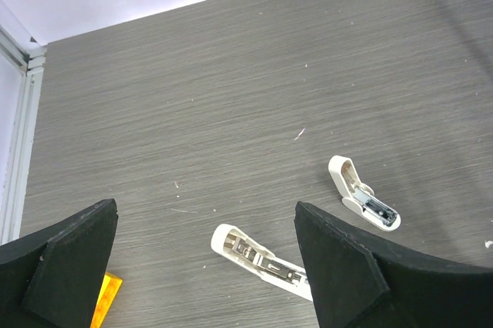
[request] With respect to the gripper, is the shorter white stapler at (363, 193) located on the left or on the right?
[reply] right
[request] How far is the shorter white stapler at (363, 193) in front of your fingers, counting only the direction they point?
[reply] That'd be 12.3 centimetres.
